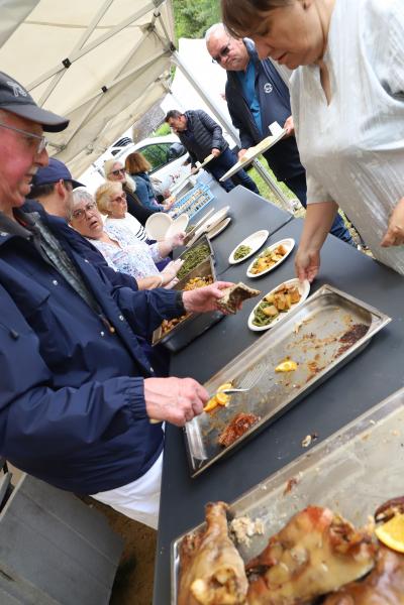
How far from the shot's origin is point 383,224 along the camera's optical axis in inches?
66.9

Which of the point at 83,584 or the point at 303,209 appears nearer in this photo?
the point at 83,584

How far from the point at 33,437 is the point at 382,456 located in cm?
109

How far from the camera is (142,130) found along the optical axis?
1583cm

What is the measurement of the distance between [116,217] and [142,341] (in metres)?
2.41

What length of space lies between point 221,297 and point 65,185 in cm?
152

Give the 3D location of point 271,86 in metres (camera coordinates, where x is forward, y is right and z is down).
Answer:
(4.04, 0.72, -2.25)

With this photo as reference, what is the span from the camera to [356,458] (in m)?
1.05

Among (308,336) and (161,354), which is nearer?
(308,336)

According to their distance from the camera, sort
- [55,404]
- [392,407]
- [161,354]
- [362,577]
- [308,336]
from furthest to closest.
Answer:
[161,354] > [308,336] > [55,404] > [392,407] > [362,577]

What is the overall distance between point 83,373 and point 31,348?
37 centimetres

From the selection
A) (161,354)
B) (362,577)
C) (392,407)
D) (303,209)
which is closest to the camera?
(362,577)

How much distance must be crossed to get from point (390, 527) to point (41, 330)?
1.41m

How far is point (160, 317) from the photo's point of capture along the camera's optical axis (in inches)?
102

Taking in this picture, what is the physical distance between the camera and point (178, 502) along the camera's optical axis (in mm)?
1427

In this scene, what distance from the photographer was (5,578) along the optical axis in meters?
2.21

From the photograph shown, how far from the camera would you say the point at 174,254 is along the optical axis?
4.99 meters

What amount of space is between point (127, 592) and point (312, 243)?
11.2ft

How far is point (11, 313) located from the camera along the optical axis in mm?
1429

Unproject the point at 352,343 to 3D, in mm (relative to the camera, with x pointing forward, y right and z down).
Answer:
(1500, 583, 158)

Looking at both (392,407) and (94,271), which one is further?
(94,271)

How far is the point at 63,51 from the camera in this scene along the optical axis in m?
4.86

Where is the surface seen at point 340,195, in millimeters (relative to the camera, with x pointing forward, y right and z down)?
(1753, 627, -485)
